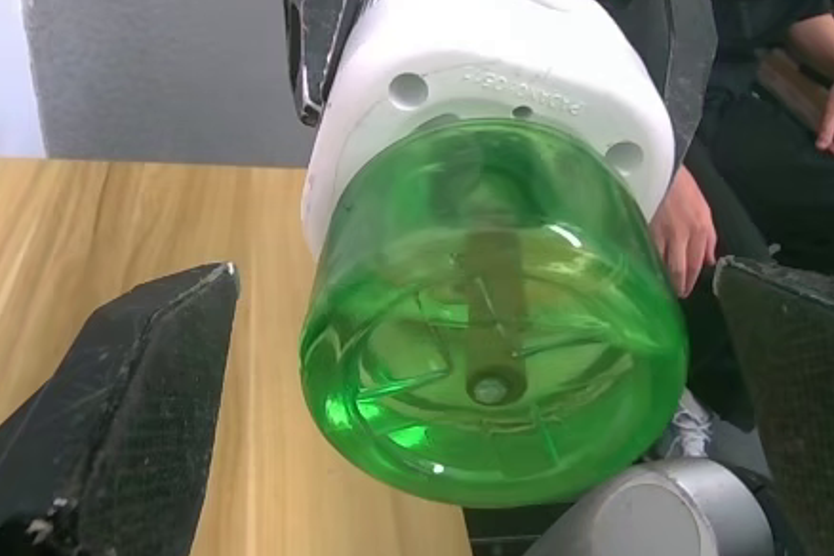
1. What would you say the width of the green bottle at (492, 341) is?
That'd be about 0.046 m.
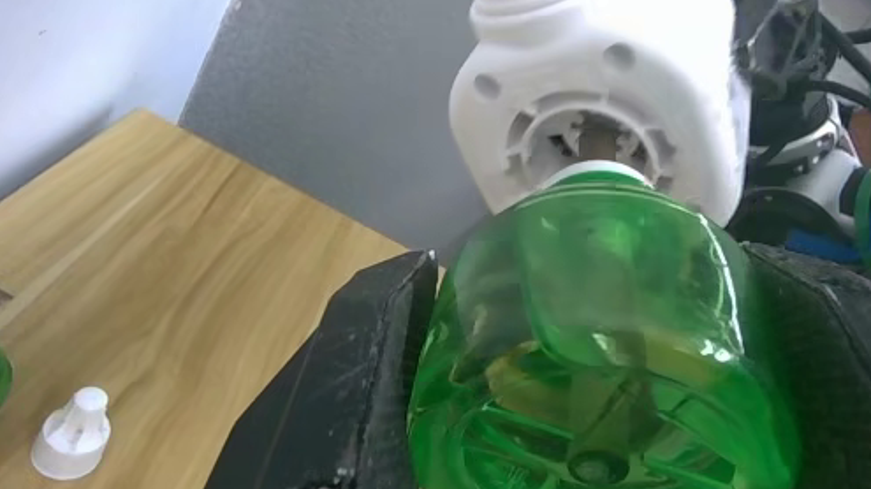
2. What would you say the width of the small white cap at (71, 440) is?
That'd be about 0.026 m.
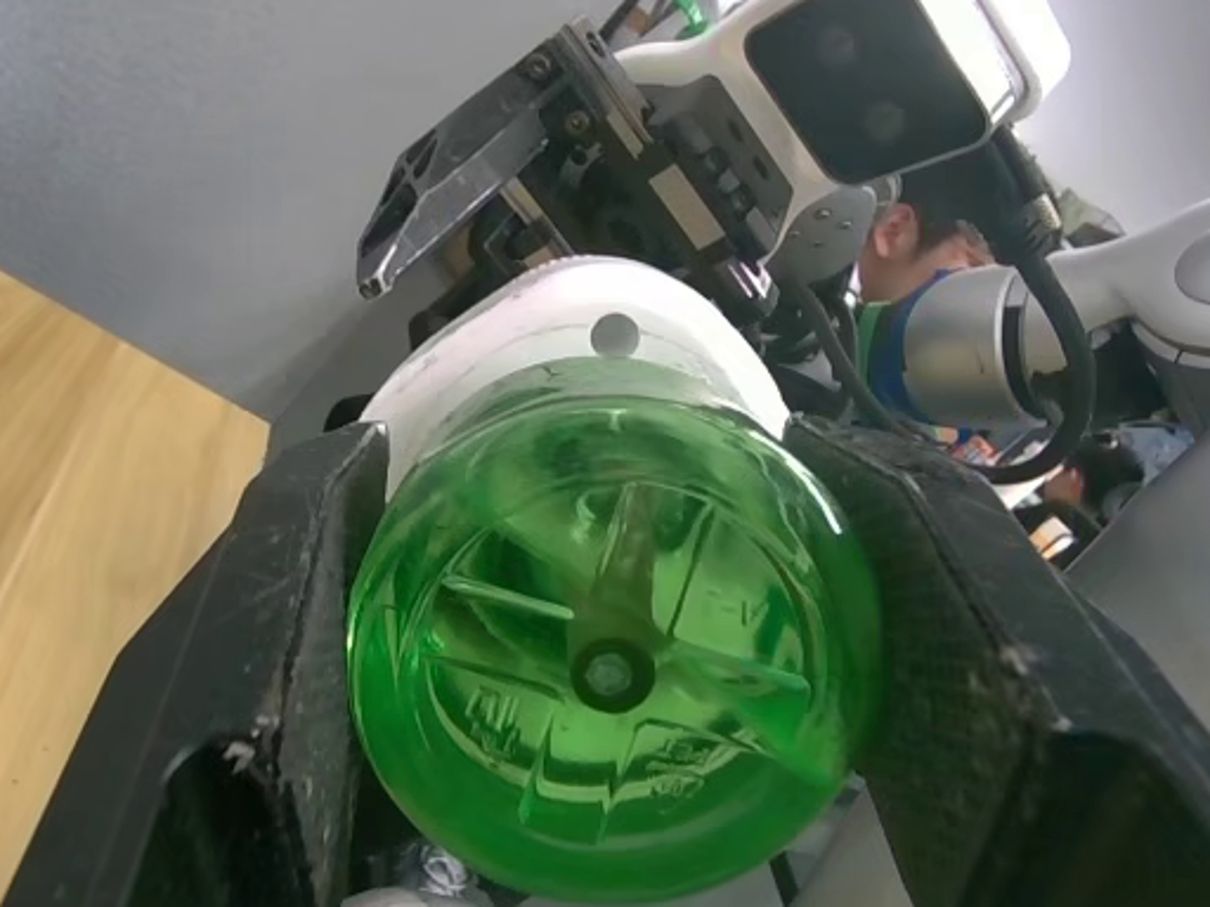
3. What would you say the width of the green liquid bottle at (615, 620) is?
That'd be about 0.044 m.
